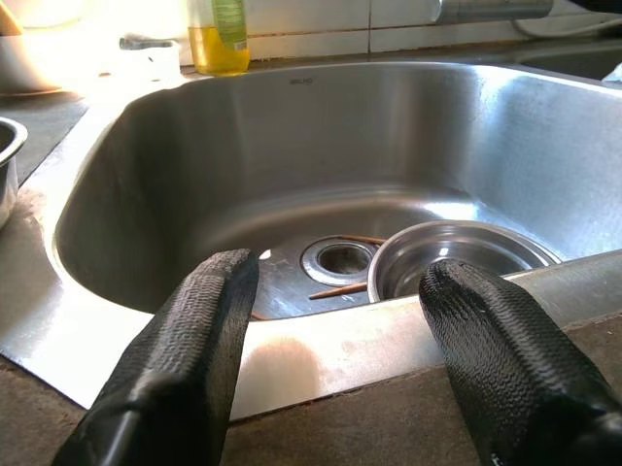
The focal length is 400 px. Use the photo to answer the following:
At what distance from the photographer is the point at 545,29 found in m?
0.63

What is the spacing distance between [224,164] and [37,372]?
0.43 metres

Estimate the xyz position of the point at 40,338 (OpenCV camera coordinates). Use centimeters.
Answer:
(-7.5, 3.0, 10.7)

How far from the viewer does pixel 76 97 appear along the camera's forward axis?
0.40 m

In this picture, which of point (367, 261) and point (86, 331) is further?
point (367, 261)

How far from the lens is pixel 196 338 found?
0.206 feet

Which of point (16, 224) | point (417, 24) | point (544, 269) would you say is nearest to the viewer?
point (544, 269)

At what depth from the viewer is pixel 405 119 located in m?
0.54

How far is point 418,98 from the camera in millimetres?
523

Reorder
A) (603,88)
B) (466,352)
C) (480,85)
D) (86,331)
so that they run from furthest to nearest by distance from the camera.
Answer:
(480,85), (603,88), (86,331), (466,352)

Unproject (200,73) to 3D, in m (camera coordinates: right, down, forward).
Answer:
(-0.139, -0.189, 0.479)

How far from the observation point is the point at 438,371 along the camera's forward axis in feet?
0.31

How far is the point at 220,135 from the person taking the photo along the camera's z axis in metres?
0.49

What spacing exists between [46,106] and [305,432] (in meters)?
0.42

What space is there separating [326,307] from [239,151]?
231mm

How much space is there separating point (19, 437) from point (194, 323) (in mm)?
55

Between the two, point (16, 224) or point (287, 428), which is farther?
point (16, 224)

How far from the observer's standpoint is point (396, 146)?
0.56 m

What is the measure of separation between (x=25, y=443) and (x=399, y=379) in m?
0.08

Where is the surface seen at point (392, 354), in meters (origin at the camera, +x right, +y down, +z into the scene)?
(0.019, 0.031, 0.097)

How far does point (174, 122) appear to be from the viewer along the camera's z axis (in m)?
0.44

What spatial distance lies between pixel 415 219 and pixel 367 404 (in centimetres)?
47.8

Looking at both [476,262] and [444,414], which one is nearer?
[444,414]
